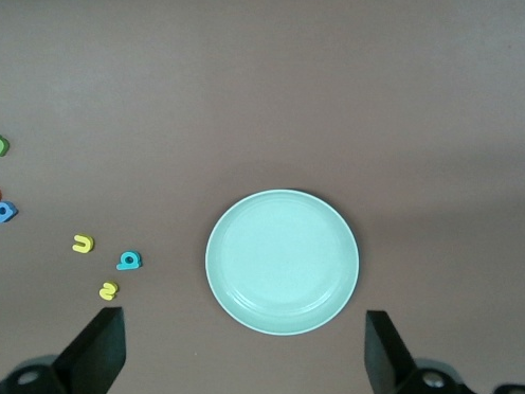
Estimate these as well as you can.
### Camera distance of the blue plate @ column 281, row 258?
~54.7 cm

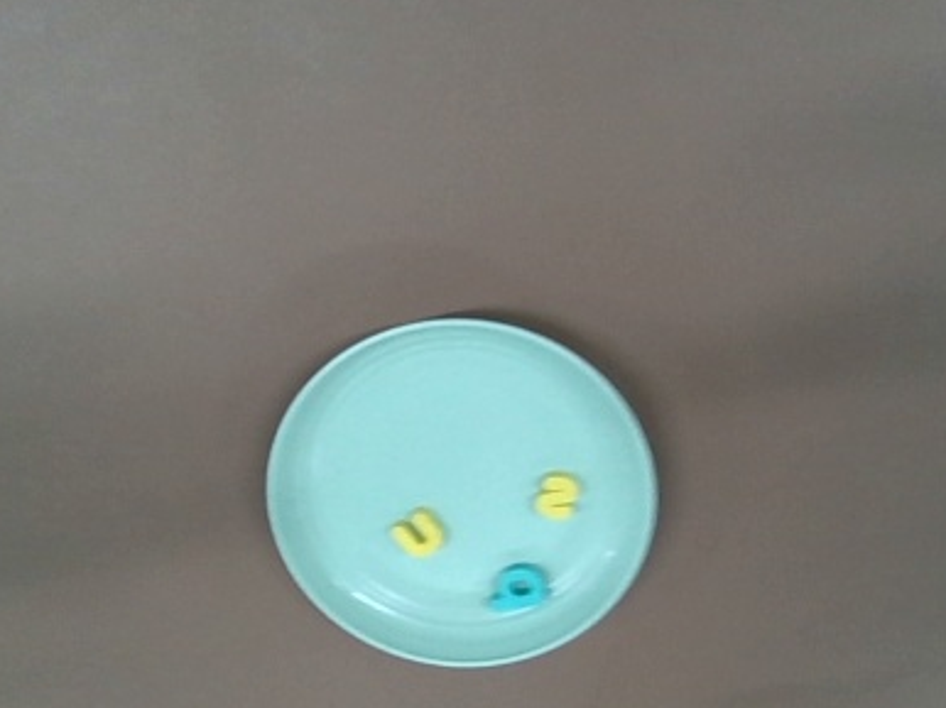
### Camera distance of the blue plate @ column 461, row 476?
~50.2 cm

